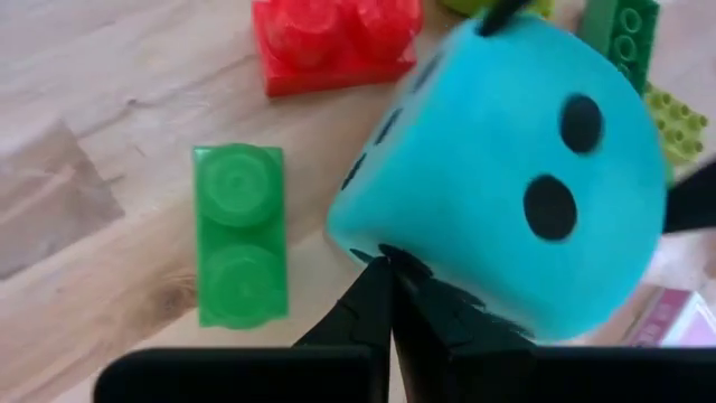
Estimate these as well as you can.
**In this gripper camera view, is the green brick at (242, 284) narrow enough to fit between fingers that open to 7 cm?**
Yes

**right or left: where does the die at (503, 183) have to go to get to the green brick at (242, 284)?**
left

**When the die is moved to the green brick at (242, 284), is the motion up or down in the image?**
down

